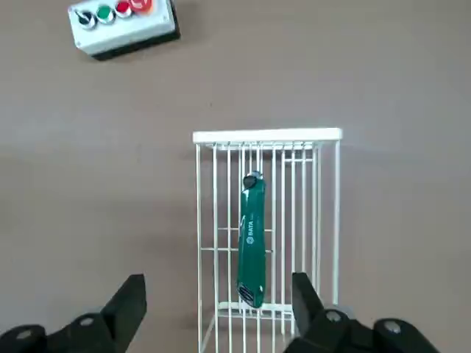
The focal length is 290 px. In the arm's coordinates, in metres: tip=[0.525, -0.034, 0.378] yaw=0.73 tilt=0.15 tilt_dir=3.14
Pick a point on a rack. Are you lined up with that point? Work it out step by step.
Rack: pixel (266, 135)
Where the gripper would land: (248, 218)
Offset right in the image: about 0.024 m
Offset up in the image: about 0.100 m
Image right, in the arm's axes = (cos(yaw), sin(yaw)) = (cos(0.73), sin(0.73)) = (0.745, 0.667)
Image up, in the arm's axes = (-sin(yaw), cos(yaw)) = (-0.667, 0.745)
Move = offset right * image right + offset up * image up = 0.024 * (0.745, 0.667) + 0.100 * (-0.667, 0.745) = (-0.049, 0.091) m
New position = tip + move = (0.525, -0.034) + (-0.049, 0.091) = (0.476, 0.057) m
Distance to move = sqrt((-0.049)^2 + 0.091^2) = 0.103 m
Lined up (within 0.02 m)? 0.103 >= 0.02, so no
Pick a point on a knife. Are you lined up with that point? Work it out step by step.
Knife: pixel (252, 238)
Where the gripper would land: (248, 218)
Offset right in the image: about 0.005 m
Offset up in the image: about -0.025 m
Image right, in the arm's axes = (cos(yaw), sin(yaw)) = (cos(0.73), sin(0.73)) = (0.745, 0.667)
Image up, in the arm's axes = (-sin(yaw), cos(yaw)) = (-0.667, 0.745)
Move = offset right * image right + offset up * image up = 0.005 * (0.745, 0.667) + (-0.025) * (-0.667, 0.745) = (0.020, -0.015) m
New position = tip + move = (0.525, -0.034) + (0.020, -0.015) = (0.545, -0.049) m
Distance to move = sqrt(0.020^2 + (-0.015)^2) = 0.025 m
Lined up (within 0.02 m)? 0.025 >= 0.02, so no
